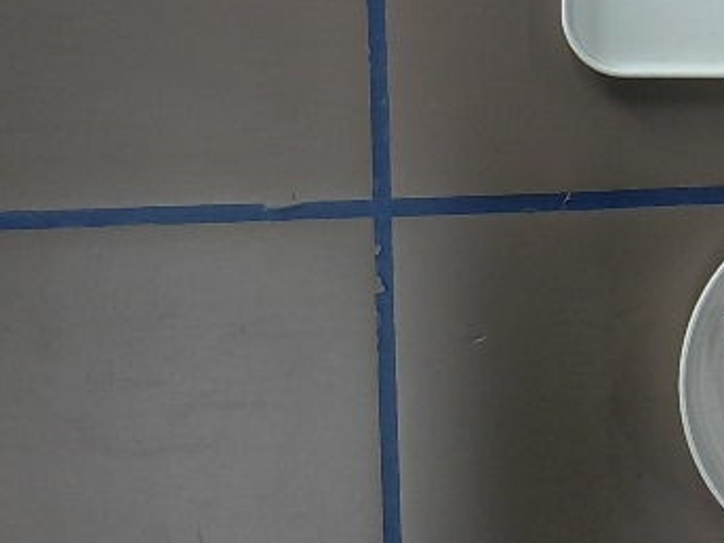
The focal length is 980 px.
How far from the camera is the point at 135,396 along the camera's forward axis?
0.543m

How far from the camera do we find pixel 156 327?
54.0 centimetres

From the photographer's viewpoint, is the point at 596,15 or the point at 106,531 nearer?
the point at 596,15

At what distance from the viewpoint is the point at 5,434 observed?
1.803 feet

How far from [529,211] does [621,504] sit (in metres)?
0.167

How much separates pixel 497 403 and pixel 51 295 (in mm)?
250

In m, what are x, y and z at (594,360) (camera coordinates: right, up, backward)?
(0.126, -0.049, -0.525)

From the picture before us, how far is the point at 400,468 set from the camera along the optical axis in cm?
53.6

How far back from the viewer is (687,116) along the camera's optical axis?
1.685 ft

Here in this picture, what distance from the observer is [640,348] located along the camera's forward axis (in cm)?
52.3

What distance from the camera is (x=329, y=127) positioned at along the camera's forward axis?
1.731ft

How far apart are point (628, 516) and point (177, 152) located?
0.315m

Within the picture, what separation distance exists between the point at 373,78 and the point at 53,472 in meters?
0.277

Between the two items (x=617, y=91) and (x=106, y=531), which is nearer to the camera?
(x=617, y=91)

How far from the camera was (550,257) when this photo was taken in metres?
0.523

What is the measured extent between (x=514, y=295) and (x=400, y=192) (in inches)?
3.28

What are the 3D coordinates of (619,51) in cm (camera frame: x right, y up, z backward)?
(13.8, 11.8, -51.2)

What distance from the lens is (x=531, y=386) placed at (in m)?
0.528

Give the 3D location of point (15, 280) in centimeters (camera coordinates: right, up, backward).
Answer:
(-18.8, -0.5, -54.4)

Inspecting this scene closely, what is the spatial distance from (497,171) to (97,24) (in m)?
0.230
